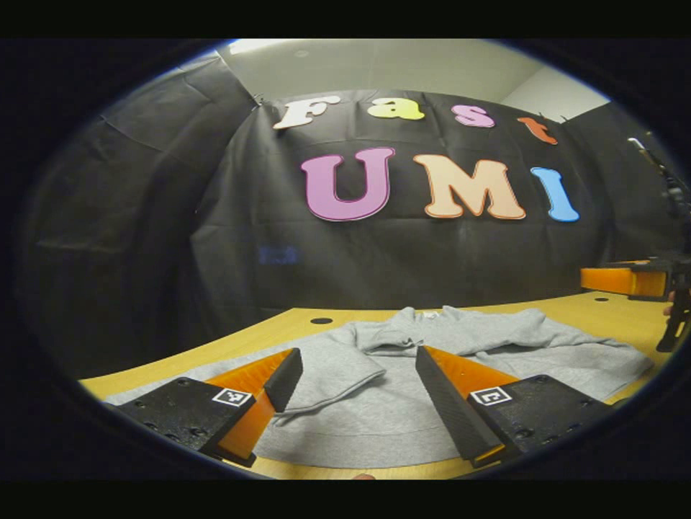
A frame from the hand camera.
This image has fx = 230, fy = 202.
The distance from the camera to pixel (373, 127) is 65.8 centimeters.
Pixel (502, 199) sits 58.1 centimeters from the camera.
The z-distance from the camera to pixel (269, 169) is 68.9 centimeters.
